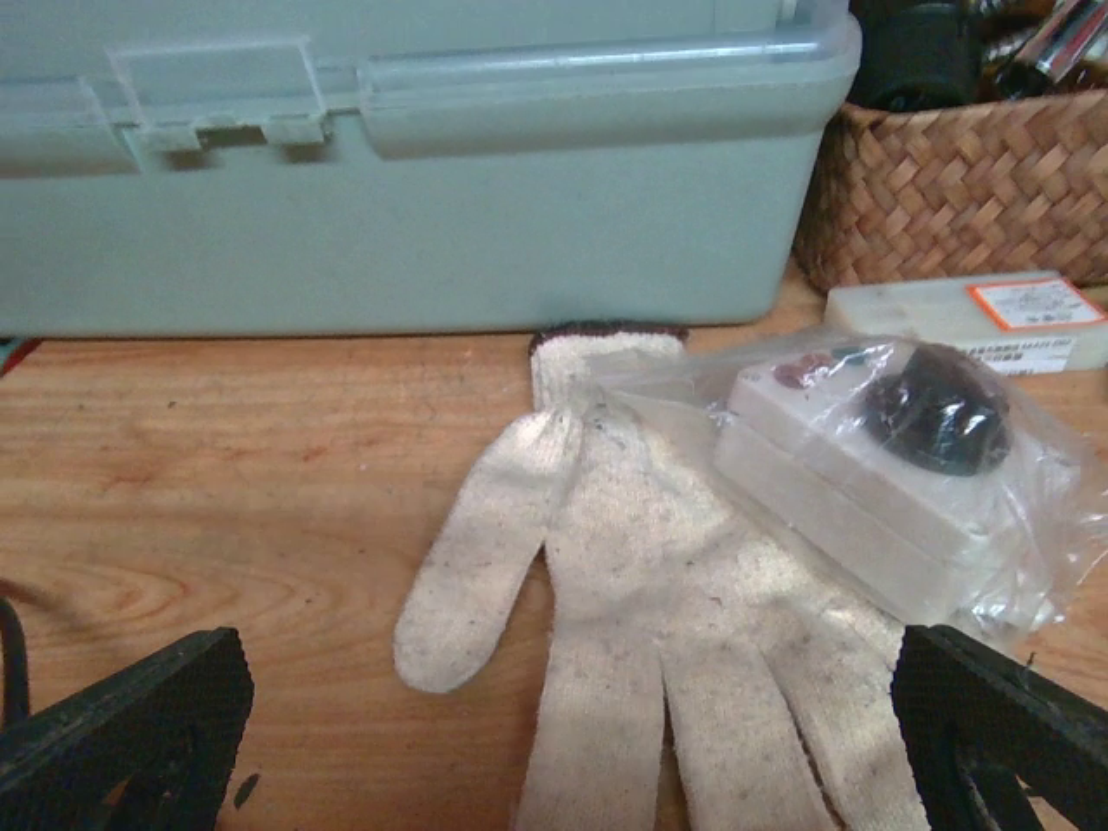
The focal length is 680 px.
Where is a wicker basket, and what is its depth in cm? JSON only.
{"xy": [970, 173], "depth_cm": 26.0}
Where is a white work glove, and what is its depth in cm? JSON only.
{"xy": [693, 591], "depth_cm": 19.4}
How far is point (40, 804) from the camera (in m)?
0.06
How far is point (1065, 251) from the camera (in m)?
0.28
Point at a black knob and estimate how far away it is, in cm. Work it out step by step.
Location: (901, 450)
Edges: (909, 463), (968, 374)
Span in pixels = sqrt((968 - 909)**2 + (463 - 374)**2) = 107 px
Actual span ~ 2.8 cm
Depth = focal length * actual span / span in pixels = 680 * 2.8 / 107 = 17.8 cm
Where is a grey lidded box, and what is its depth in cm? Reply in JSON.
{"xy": [418, 156], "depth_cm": 24.1}
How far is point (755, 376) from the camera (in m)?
0.20
